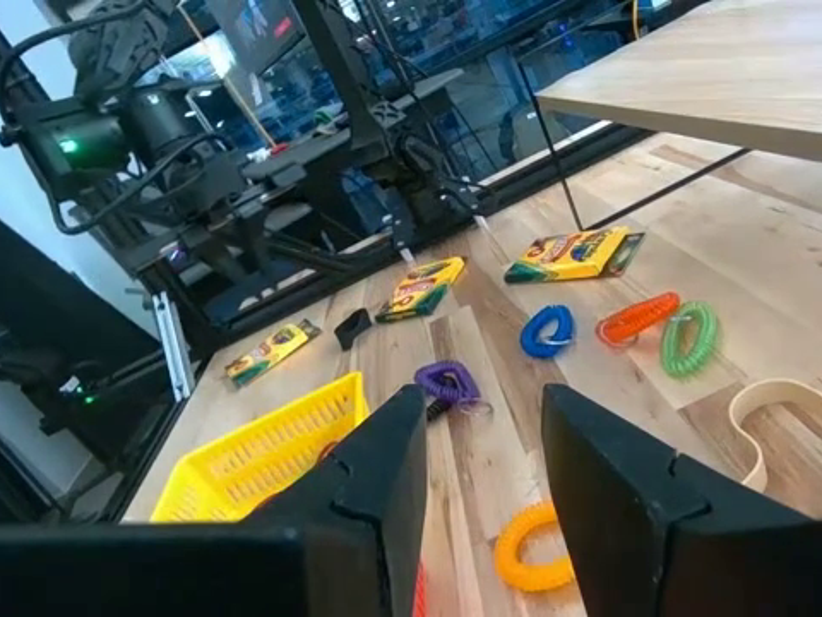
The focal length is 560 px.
Side to side, the width of the green coil at pixel [687, 362] is about 32 millimeters.
Measured from the camera, the orange coil at pixel [644, 314] is 379 millimeters away.
